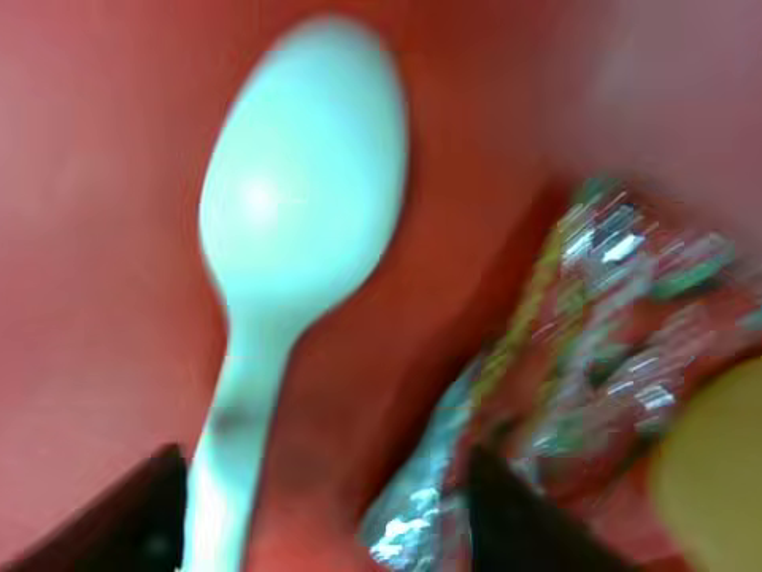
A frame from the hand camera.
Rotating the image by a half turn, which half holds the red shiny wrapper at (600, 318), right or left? left
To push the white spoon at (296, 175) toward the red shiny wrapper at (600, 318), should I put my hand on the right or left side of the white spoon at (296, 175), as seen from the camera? left
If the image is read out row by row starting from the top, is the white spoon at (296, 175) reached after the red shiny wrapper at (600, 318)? no
